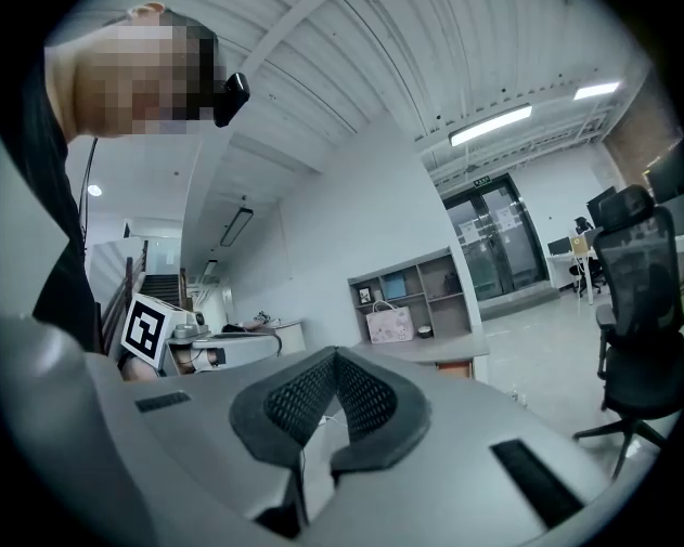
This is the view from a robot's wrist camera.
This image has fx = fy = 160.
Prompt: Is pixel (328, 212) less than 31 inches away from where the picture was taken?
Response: No

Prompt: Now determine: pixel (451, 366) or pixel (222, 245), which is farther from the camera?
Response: Pixel (222, 245)

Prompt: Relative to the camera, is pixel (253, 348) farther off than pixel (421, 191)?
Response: No

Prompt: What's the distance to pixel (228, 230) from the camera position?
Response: Around 86.5 inches

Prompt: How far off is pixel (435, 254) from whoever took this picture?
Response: Around 42.7 inches

